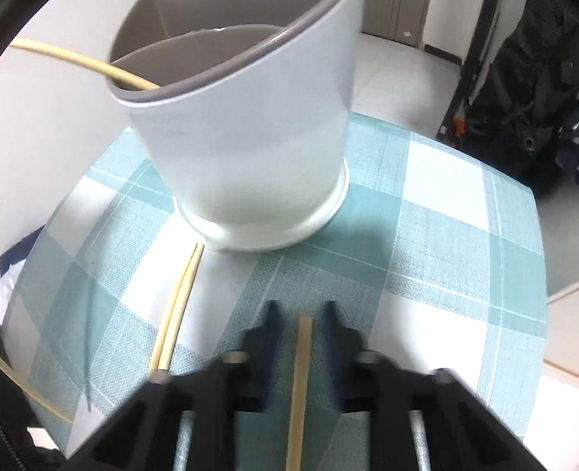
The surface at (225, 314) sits 12.4 cm from the camera.
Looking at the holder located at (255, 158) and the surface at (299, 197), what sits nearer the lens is the holder located at (255, 158).
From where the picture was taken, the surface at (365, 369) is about 7.2 cm away.
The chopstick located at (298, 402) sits 10.0 cm from the camera.
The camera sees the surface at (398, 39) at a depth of 149.7 cm.
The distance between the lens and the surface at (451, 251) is 13.5 cm.
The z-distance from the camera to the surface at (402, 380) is 6.3 cm.
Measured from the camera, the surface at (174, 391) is 5.9 cm away.
